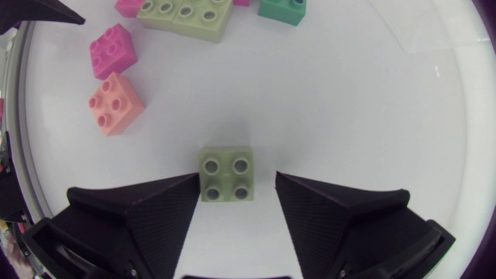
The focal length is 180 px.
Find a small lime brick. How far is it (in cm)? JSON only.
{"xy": [226, 174], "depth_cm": 9.9}
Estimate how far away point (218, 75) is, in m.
0.112
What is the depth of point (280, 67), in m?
0.115
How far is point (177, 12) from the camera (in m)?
0.089
